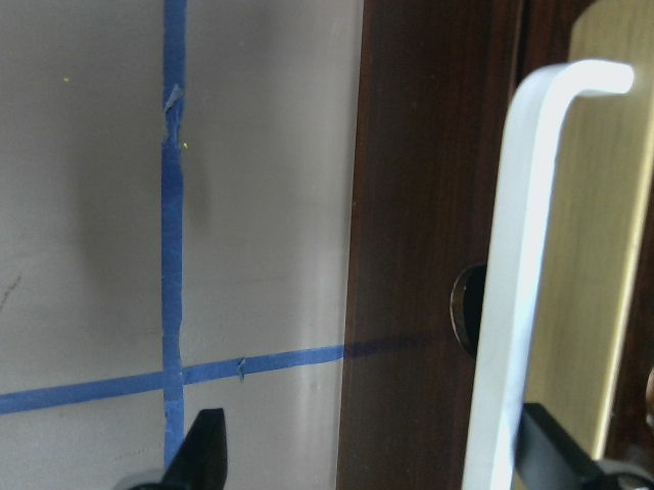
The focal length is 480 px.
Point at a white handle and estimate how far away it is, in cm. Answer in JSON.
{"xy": [544, 97], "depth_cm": 12.7}
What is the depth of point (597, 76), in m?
0.127
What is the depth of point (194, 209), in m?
0.248
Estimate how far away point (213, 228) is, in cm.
25.5
